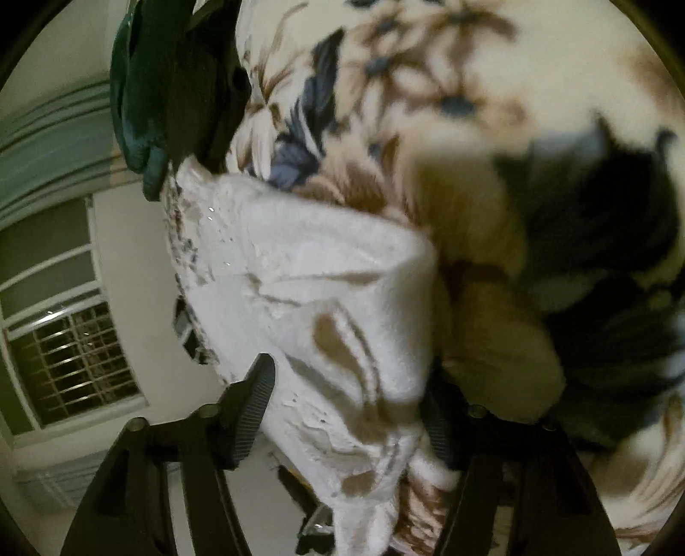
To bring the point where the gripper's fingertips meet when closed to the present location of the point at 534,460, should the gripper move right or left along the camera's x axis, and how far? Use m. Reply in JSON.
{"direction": "right", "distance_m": 0.053}

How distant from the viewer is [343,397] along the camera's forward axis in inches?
4.16

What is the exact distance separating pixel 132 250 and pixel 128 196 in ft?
1.188

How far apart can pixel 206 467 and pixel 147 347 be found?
5.395 feet

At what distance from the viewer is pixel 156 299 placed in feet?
4.200

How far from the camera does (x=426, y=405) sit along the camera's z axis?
90mm

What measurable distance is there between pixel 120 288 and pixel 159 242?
1.246 feet

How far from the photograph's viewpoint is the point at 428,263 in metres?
0.084

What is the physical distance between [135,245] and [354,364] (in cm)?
170.4

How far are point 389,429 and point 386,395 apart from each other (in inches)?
0.71

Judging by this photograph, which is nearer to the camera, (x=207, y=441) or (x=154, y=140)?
(x=207, y=441)

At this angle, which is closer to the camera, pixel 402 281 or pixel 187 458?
pixel 187 458

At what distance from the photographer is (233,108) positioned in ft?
0.685

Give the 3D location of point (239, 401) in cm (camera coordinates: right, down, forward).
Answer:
(-3.5, 3.9, 8.1)

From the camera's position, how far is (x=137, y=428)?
5.9 cm

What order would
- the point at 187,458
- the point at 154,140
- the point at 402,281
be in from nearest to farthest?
the point at 187,458
the point at 402,281
the point at 154,140

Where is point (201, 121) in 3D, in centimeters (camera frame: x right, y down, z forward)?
(-16.0, -19.5, 22.4)

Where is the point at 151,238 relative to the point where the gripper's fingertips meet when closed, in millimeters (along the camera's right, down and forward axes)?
(-1165, -354, 1155)

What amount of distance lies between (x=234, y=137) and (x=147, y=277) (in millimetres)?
1485

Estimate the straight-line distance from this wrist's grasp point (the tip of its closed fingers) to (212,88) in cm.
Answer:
31.4

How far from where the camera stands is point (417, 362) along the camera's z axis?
89mm

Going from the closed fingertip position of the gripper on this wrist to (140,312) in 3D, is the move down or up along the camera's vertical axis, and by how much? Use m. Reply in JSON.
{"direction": "down", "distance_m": 0.100}

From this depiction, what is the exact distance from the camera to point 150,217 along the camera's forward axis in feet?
4.199

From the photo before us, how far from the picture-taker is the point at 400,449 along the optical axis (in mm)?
100

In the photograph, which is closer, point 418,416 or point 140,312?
point 418,416

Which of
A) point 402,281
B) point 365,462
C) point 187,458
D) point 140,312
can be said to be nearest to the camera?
point 187,458

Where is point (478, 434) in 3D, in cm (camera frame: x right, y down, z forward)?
(4.1, 4.3, 6.1)
